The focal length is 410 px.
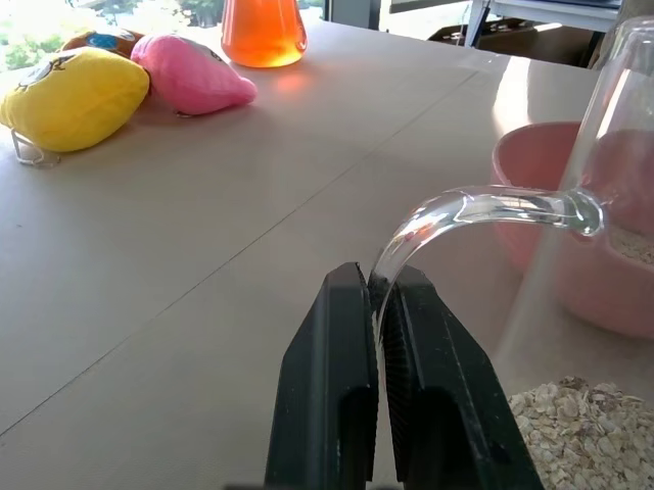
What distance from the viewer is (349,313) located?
72 millimetres

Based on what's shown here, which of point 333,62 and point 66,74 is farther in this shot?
point 333,62

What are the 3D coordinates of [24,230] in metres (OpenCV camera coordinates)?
(-0.178, -0.010, 0.232)

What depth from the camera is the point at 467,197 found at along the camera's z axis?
3.05 inches

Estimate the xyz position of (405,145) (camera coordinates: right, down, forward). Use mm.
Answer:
(63, -83, 326)

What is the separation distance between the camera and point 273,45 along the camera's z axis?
1.491 feet

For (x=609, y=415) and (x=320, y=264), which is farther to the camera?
(x=320, y=264)

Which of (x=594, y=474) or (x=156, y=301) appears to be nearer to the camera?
(x=594, y=474)

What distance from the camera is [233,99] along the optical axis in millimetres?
363

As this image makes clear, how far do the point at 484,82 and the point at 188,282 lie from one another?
415mm

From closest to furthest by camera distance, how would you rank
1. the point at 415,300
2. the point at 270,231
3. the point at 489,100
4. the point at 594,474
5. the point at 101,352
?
the point at 415,300 → the point at 594,474 → the point at 101,352 → the point at 270,231 → the point at 489,100

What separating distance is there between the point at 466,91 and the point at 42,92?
38.7 cm

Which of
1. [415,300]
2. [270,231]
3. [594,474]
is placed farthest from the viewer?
[270,231]

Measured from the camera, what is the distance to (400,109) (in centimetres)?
38.3

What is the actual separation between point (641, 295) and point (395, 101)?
0.304 metres

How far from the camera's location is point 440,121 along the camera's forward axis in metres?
0.366

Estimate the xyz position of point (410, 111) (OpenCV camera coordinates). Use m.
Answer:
(0.079, -0.129, 0.382)

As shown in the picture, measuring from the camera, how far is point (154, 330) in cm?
17.8

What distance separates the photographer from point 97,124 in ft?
0.961

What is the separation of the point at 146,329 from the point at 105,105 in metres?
0.198

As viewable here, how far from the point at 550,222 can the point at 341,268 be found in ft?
0.143

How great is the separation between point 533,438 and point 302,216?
165mm

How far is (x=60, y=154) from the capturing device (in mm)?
301
